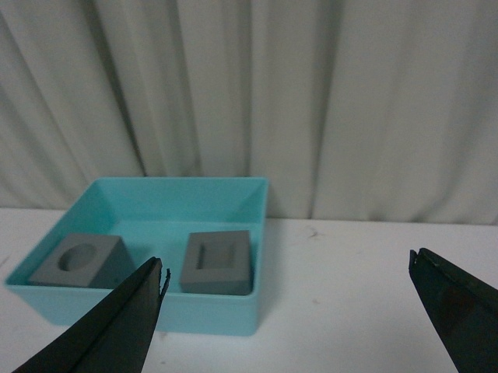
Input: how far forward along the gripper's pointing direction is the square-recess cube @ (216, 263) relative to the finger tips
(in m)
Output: Close to 0.238m.
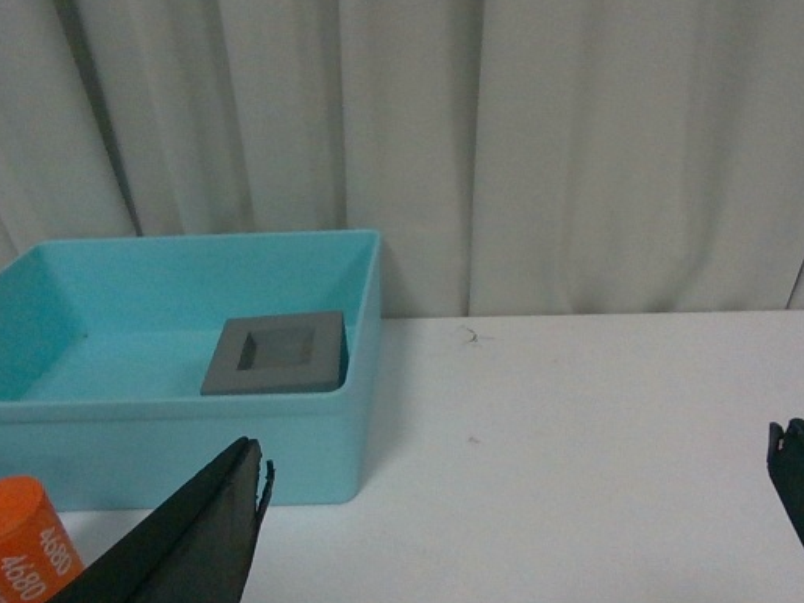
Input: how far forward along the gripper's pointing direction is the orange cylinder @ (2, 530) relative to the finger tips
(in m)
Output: Close to 0.135m.
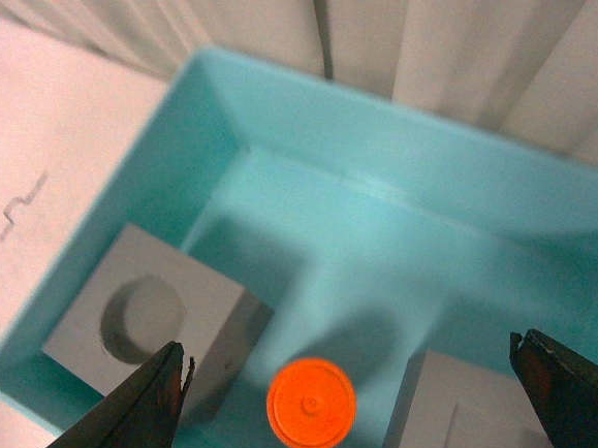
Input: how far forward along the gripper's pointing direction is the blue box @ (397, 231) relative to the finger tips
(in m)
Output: Close to 0.208m.
